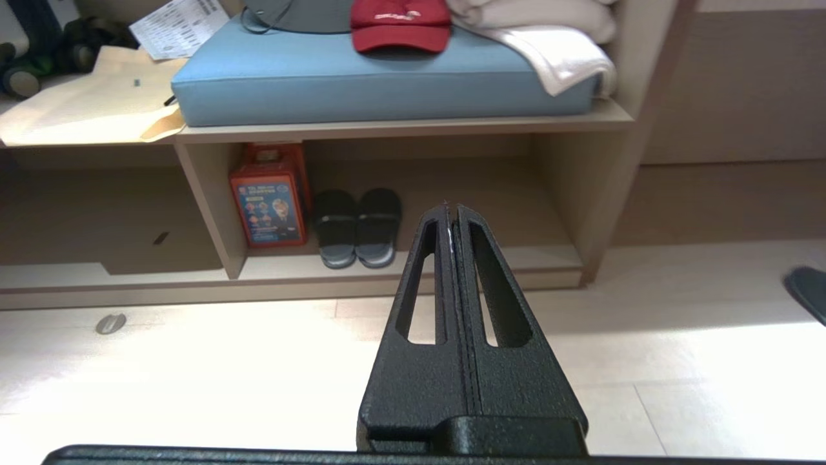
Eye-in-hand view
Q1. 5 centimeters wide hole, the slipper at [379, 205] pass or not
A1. nope

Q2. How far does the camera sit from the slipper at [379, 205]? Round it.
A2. I'd say 108 centimeters.

